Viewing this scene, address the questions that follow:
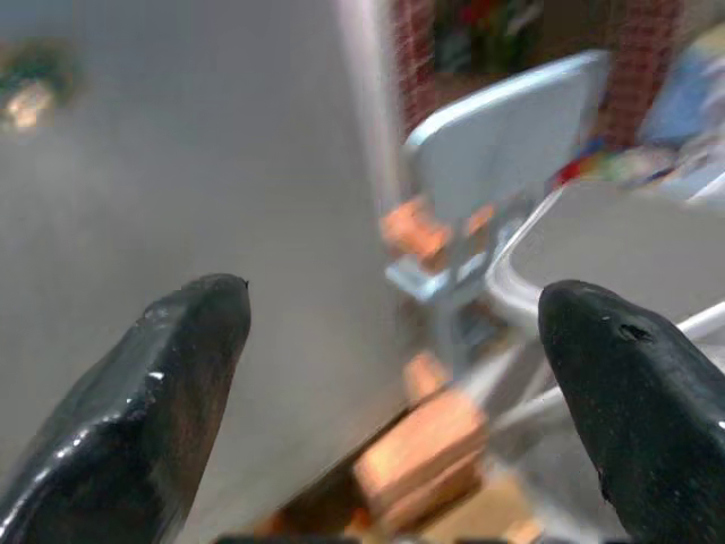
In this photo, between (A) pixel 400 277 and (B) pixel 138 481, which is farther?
(A) pixel 400 277

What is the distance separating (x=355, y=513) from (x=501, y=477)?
0.928ft

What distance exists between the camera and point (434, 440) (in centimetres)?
78.4

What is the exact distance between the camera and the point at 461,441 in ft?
2.586

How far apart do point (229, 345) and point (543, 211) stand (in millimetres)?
839

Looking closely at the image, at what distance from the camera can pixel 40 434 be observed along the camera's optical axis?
0.190 feet

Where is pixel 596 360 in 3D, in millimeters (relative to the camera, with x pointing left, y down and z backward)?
(-40, 15, -79)

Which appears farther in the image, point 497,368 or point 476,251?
point 497,368

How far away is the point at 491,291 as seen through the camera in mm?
738

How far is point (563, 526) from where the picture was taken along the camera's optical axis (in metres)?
0.810

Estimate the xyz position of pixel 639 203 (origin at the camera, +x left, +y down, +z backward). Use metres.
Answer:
(-0.503, -0.126, -0.826)

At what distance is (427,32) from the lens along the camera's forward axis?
95.0cm

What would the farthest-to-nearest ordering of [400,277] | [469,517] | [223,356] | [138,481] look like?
[400,277]
[469,517]
[223,356]
[138,481]

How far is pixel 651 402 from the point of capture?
65 millimetres

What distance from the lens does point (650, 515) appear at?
65 millimetres

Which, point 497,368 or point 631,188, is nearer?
point 631,188

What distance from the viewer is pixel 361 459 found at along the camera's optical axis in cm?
78.3

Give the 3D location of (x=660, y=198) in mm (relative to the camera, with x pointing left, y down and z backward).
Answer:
(-546, -135, -831)

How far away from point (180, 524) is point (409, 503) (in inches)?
31.96

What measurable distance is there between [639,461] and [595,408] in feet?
0.040

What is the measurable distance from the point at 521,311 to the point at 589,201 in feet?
0.980

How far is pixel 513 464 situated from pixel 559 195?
1.742 ft

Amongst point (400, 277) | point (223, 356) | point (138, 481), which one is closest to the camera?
point (138, 481)
